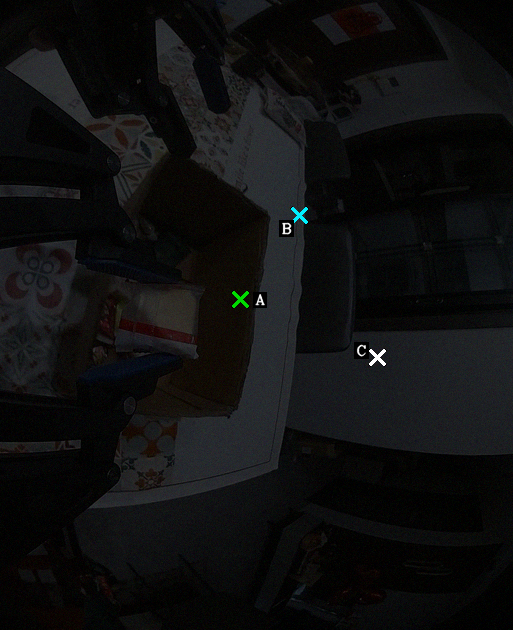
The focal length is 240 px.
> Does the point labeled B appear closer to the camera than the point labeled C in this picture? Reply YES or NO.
YES
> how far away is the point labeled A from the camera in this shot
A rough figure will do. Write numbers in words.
two hundred sixty-eight millimetres
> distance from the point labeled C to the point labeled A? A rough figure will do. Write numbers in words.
one thousand one hundred millimetres
